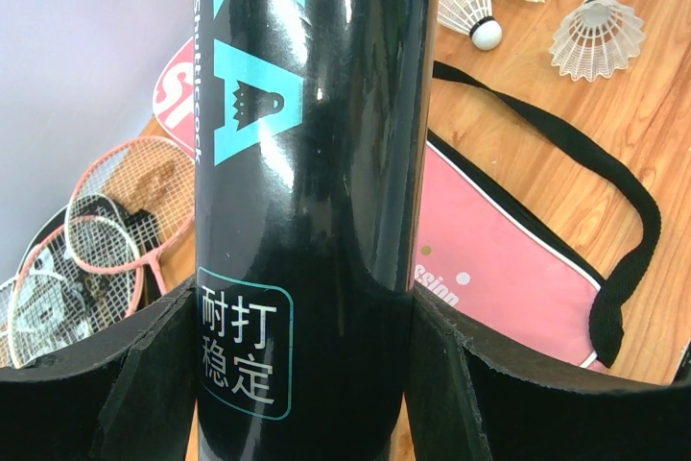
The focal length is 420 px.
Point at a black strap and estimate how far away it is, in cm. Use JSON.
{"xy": [558, 130], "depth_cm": 33.9}
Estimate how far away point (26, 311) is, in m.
0.58
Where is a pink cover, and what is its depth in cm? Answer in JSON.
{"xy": [487, 266], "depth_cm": 31.0}
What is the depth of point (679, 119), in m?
0.30
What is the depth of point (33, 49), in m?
0.56
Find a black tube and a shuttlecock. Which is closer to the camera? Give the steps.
Black tube: pixel (312, 66), depth ≈ 8.4 cm
Shuttlecock: pixel (478, 24), depth ≈ 40.3 cm
Comparison: 8.4 < 40.3
Closer to the camera: black tube
